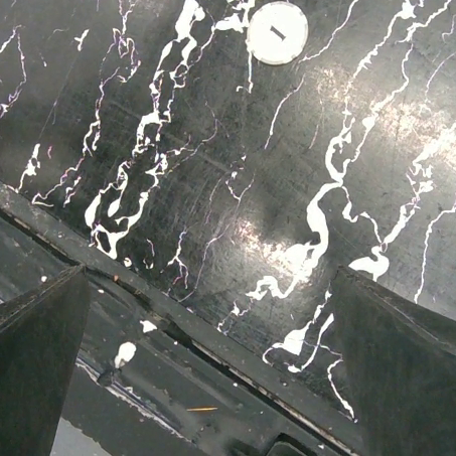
**Question:** Give me the width of the white disc, please. (in cm) Number only.
**Answer:** 3.8

**Question:** In this picture, how far from the camera is the white disc in cm? Number only.
**Answer:** 28.2

